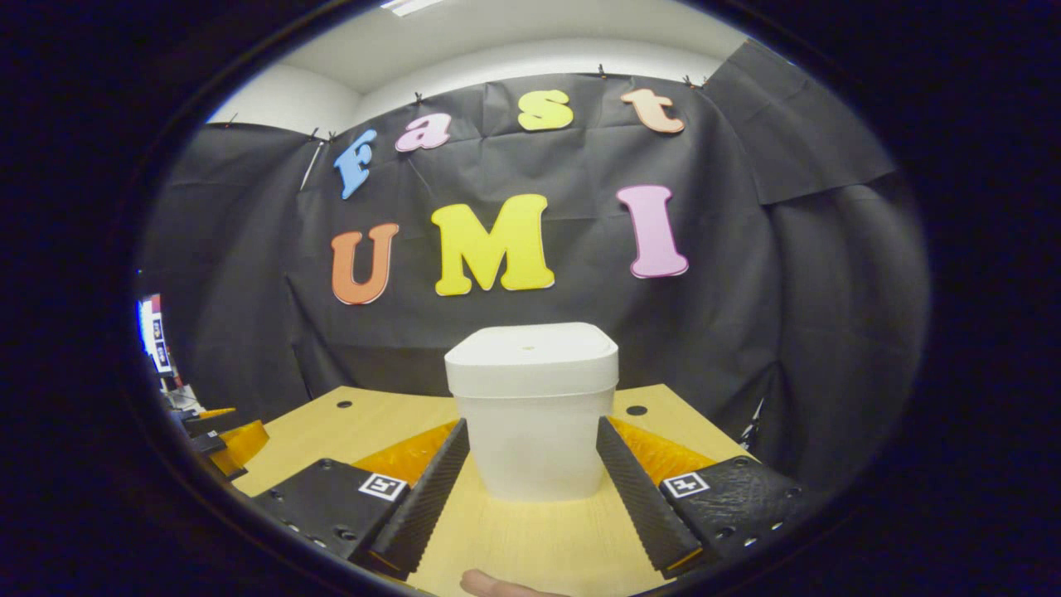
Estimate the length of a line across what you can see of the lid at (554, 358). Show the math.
Real size ≈ 18.7 cm
Opposite edges: (445, 365), (617, 355)
Apparent size = √((617 - 445)² + (365 - 355)²) = 172 px
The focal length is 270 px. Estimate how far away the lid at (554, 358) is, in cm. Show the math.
Distance = focal length · real size / apparent size = 270 · 18.7 / 172 = 29.4 cm
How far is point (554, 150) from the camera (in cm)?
70.9
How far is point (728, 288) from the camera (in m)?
0.637
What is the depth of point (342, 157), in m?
0.735
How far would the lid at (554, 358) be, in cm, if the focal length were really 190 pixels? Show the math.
Distance = focal length · real size / apparent size = 190 · 18.7 / 172 = 20.7 cm
